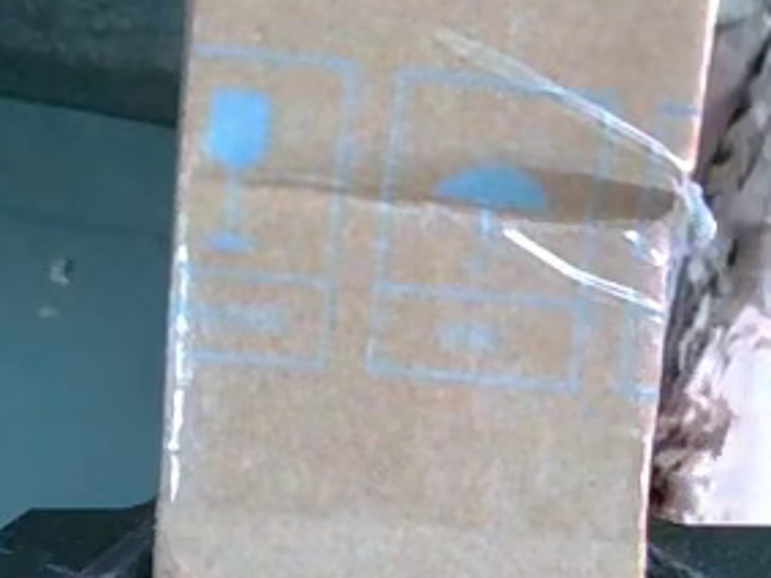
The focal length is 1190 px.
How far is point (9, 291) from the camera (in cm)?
42.5
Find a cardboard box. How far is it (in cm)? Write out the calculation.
Position in the image: (427, 221)
Endpoints: (168, 387), (651, 414)
Apparent size = √((651 - 168)² + (414 - 387)²) = 484 px
Physical size ≈ 4.9 cm
Distance = focal length · physical size / apparent size = 1190 · 4.9 / 484 = 12.0 cm
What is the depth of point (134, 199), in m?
0.42
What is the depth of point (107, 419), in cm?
43.1
